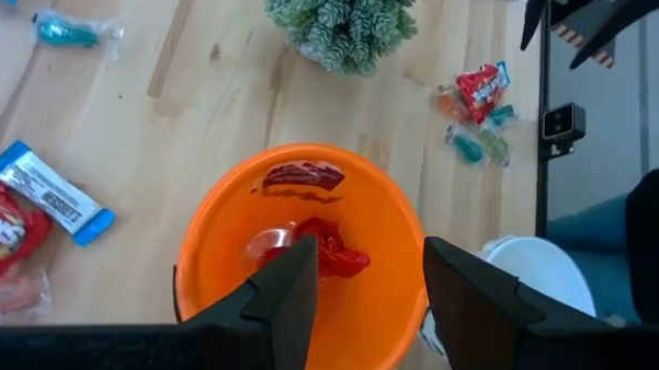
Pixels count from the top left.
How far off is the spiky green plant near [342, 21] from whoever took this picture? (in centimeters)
30.5 cm.
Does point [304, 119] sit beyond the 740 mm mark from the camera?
No.
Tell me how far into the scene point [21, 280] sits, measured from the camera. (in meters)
0.278 m from the camera.
